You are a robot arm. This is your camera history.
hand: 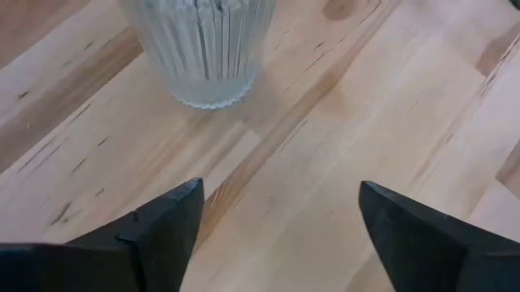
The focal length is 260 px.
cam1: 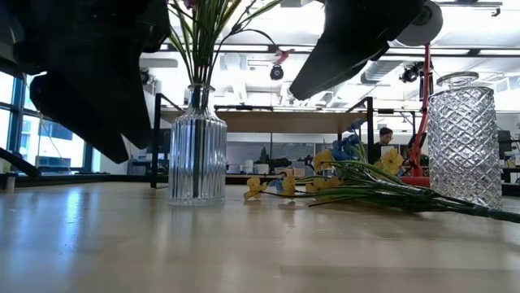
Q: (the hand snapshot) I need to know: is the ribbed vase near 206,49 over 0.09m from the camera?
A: Yes.
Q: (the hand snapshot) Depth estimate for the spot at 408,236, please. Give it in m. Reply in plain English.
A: It's roughly 0.077m from the lens.
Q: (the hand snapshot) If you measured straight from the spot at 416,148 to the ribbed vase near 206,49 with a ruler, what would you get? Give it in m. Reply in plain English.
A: It comes to 0.148m.
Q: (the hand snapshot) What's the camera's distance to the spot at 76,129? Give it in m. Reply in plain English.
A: Estimated at 0.146m.
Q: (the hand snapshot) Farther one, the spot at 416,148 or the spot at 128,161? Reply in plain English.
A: The spot at 416,148 is more distant.
